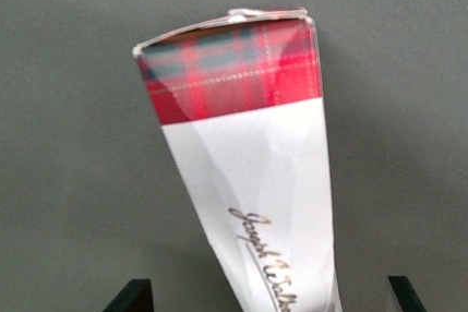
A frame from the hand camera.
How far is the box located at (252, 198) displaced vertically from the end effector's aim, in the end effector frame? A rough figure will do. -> Up 5 centimeters
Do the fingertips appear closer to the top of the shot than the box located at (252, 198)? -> No
